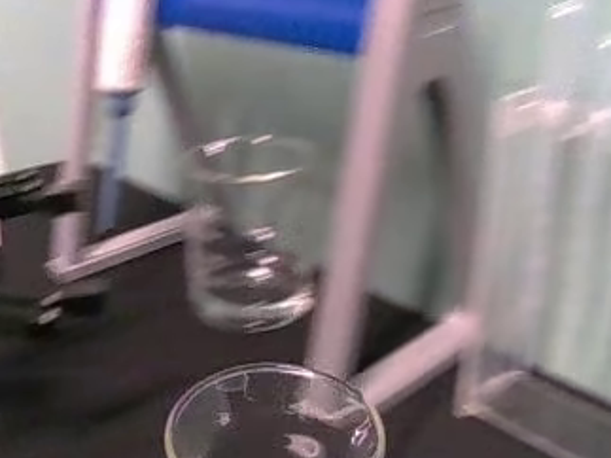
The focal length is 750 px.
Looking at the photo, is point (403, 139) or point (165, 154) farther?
point (165, 154)

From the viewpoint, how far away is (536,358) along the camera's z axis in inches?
19.21

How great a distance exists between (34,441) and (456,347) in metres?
0.266

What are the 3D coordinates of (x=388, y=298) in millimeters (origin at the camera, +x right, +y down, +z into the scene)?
(62, 53, 572)

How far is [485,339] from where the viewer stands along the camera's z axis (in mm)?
431

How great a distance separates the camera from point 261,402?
0.164 m

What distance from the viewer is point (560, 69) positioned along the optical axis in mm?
362

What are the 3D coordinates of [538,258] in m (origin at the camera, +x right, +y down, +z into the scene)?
(0.123, 0.016, 0.409)

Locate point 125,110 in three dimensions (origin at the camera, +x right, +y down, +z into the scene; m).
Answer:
(-0.123, -0.081, 0.504)

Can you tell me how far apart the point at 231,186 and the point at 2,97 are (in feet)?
2.172

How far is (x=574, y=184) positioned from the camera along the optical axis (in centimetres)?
43.6

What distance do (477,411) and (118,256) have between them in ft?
1.048

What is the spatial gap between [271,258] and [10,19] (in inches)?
23.26

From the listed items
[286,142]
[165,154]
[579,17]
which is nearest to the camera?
[579,17]

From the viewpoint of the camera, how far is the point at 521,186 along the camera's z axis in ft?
1.299

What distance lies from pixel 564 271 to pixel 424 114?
0.425 ft

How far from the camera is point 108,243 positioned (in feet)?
2.045

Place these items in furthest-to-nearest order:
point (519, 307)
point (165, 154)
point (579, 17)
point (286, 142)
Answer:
1. point (165, 154)
2. point (286, 142)
3. point (519, 307)
4. point (579, 17)

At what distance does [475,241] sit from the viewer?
47.5 cm

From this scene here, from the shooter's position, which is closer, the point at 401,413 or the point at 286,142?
the point at 401,413

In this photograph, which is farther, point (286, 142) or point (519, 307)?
point (286, 142)

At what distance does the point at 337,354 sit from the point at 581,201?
165 mm

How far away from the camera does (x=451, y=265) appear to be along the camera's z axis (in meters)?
0.497
